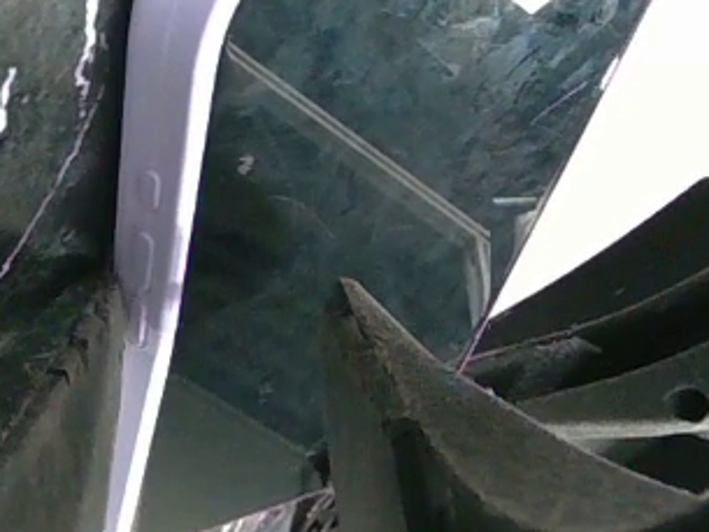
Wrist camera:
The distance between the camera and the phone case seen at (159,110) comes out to 4.5 inches.
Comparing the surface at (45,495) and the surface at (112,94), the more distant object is the surface at (112,94).
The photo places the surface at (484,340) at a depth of 9.6 inches.
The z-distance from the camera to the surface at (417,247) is 6.5 inches.
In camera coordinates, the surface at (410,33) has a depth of 5.3 inches.
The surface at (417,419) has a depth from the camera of 3.6 inches.
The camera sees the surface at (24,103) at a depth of 4.0 inches.
